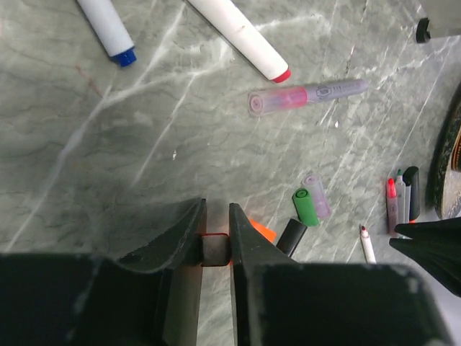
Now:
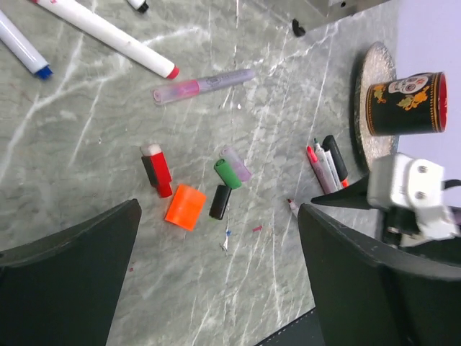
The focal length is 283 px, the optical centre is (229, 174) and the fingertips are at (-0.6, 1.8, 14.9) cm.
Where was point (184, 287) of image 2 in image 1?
[226, 333]
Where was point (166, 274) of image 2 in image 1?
[211, 319]
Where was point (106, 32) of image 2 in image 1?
[218, 9]
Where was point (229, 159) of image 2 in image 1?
[313, 192]
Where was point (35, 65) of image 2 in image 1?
[116, 45]
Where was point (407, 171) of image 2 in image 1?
out of view
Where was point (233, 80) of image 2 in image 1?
[344, 93]
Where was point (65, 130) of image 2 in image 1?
[136, 138]
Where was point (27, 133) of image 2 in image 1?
[86, 140]
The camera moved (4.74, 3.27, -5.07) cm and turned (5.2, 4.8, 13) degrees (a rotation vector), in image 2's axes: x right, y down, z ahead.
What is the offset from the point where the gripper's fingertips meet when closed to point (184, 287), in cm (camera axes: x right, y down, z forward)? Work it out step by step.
Same point in image 1: (226, 333)
Lens distortion: small
With the camera's turn undone = (226, 333) rotated by (-5.2, -4.8, -13) degrees = (243, 367)
Shift in y = 367 - 287 = 80 px
Pixels from centre = 367 - 174 = 193 px
Depth = (focal length * move down - pixels from centre * move ahead) / shift = (283 * 3.27 - 193 * (-5.07)) / 80 = (925.41 - (-978.51)) / 80 = 1903.92 / 80 = 23.8 cm
Right of the camera = (x - centre x) * depth / focal length = (184 - 229) * 23.8 / 283 = -3.8 cm
Down from the camera = (y - centre y) * depth / focal length = (287 - 174) * 23.8 / 283 = 9.5 cm
Offset = (right, down, depth) - fingertips = (-3.8, 9.5, 23.8) - (-0.6, 1.8, 14.9) = (-3.2, 7.7, 8.9) cm
Would the fingertips close on that exact spot? no
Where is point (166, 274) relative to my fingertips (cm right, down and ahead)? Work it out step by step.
Same point in image 1: (211, 319)
Lens distortion: small
With the camera's turn undone = (211, 319) rotated by (-5.2, -4.8, -13) degrees = (224, 357)
Shift in y = 357 - 274 = 83 px
Pixels from centre = 357 - 174 = 183 px
Depth = (focal length * move down - pixels from centre * move ahead) / shift = (283 * 3.27 - 183 * (-5.07)) / 83 = (925.41 - (-927.81)) / 83 = 1853.22 / 83 = 22.3 cm
Right of the camera = (x - centre x) * depth / focal length = (166 - 229) * 22.3 / 283 = -5.0 cm
Down from the camera = (y - centre y) * depth / focal length = (274 - 174) * 22.3 / 283 = 7.9 cm
Offset = (right, down, depth) - fingertips = (-5.0, 7.9, 22.3) - (-0.6, 1.8, 14.9) = (-4.4, 6.1, 7.4) cm
Would the fingertips close on that exact spot? no
